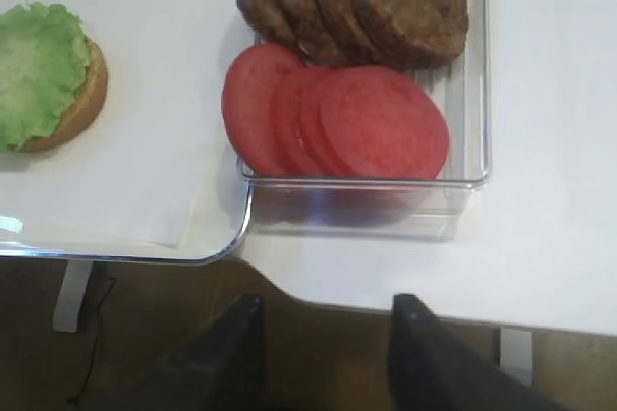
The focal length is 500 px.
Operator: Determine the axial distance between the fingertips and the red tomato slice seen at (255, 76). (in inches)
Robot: 7.1 inches.
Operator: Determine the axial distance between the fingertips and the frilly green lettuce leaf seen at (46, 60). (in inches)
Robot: 10.1 inches.
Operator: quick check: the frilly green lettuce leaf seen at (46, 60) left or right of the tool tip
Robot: Left, that's it.
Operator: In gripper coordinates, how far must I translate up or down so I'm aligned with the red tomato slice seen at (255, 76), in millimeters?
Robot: It's 45 millimeters up.
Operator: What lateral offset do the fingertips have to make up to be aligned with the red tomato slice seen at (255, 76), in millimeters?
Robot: Probably 39 millimeters left.
